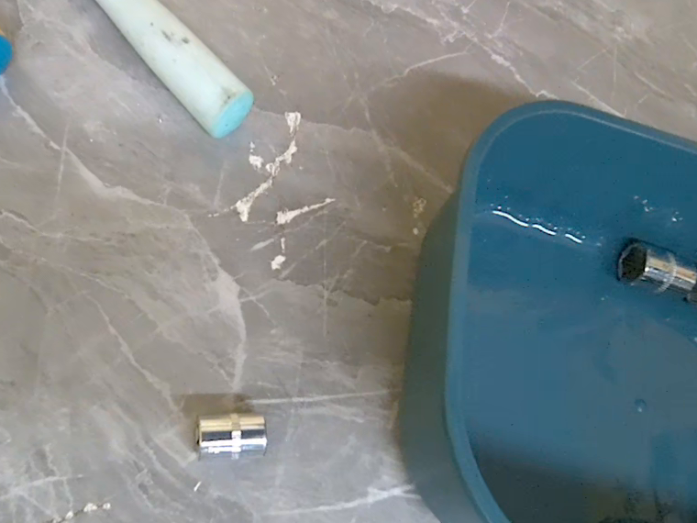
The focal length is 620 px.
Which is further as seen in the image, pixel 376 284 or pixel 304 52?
pixel 304 52

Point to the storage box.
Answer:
(423, 394)

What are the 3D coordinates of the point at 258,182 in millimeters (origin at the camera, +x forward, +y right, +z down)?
(271, -42, -33)

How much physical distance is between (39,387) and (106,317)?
0.113 ft

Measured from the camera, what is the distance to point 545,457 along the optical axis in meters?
0.269

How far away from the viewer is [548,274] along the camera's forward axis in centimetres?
30.3

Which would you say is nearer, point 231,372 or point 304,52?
point 231,372

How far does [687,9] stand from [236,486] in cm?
38.1

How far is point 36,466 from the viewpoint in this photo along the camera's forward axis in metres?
0.202

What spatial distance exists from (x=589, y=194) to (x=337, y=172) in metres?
0.110

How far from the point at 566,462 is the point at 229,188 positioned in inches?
6.95

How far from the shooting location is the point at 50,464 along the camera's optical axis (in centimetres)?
20.4

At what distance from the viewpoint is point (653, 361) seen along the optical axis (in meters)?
0.306

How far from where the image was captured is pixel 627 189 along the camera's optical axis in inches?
11.33

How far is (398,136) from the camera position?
1.002 ft

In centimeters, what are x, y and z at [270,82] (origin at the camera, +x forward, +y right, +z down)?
(29.2, -3.9, -8.1)

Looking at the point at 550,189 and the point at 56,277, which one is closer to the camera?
the point at 56,277

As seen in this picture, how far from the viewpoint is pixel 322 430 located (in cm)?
24.3
